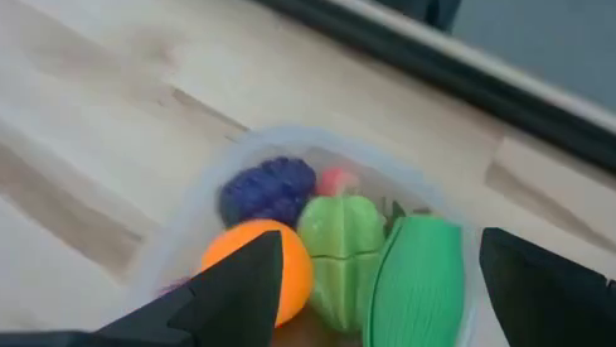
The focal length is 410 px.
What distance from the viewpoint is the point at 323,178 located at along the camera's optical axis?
0.25 m

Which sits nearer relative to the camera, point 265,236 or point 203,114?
point 265,236

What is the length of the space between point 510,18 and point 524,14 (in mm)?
49

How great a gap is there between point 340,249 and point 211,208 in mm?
110

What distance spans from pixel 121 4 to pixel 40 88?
9.4 centimetres

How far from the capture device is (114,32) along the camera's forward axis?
0.35 metres

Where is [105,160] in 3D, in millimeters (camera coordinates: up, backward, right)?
(9, -307, -145)

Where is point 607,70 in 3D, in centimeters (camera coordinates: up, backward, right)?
(32.1, -118.4, 92.9)

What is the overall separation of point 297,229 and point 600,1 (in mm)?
1547

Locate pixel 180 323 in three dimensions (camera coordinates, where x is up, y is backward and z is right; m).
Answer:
(-0.022, -0.062, -0.019)

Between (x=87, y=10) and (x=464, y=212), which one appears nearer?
(x=464, y=212)

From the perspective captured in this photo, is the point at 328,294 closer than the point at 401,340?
No

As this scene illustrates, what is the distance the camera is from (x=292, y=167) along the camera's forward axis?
0.25 m

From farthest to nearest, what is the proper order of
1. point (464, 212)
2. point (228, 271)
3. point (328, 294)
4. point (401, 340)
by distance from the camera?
point (464, 212) → point (328, 294) → point (401, 340) → point (228, 271)

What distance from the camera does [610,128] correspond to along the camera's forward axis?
0.26 meters

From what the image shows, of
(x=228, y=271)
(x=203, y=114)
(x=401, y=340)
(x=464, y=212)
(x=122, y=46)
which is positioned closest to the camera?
(x=228, y=271)

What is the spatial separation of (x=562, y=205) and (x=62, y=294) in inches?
13.06

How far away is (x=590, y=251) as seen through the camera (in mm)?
245

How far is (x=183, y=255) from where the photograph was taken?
0.28m

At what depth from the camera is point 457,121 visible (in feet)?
0.93

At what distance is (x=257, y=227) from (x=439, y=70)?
17.7 centimetres

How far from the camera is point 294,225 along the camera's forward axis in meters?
0.23

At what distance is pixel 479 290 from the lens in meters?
0.25
